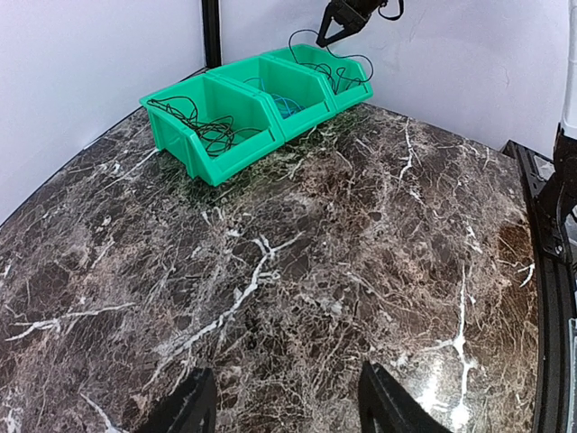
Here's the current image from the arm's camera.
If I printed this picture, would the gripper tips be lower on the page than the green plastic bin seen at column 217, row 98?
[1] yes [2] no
[1] yes
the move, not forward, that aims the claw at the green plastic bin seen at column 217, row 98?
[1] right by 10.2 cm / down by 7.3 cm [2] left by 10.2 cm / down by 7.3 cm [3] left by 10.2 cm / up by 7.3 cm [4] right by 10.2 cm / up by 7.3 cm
[3] left by 10.2 cm / up by 7.3 cm
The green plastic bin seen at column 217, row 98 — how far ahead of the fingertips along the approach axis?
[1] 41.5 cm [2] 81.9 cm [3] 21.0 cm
[1] 41.5 cm
